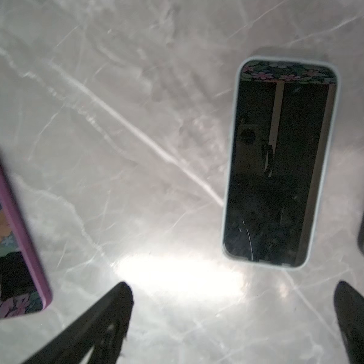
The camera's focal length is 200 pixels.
For this image, determine the depth of point (280,291).

Maybe 16.8 centimeters.

Figure out whether the light-blue case @ (278,163) or point (0,76) is nearer the camera.

I'd say the light-blue case @ (278,163).

Guess how far point (122,84) is from the lens.

Close to 17.6 centimeters.

what depth is point (207,171) at

Estimated at 16.8 centimeters.

